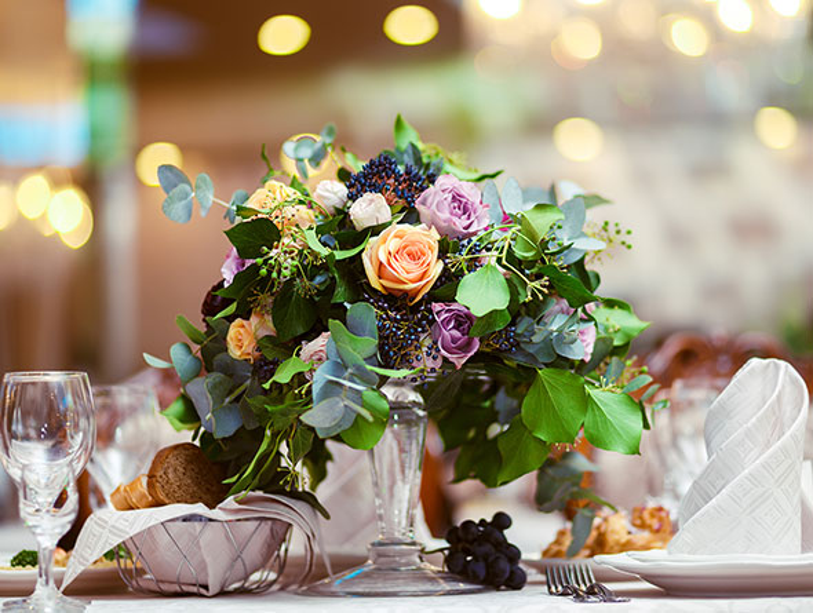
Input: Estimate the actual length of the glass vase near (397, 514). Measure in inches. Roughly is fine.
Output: 8 in
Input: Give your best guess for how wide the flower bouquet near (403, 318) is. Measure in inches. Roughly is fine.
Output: 16 in
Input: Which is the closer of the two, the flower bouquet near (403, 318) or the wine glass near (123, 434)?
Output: The flower bouquet
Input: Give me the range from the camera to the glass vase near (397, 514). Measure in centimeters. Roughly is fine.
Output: 150 cm
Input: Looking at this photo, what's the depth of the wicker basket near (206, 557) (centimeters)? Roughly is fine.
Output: 143 cm
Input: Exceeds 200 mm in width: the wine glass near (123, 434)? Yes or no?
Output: No
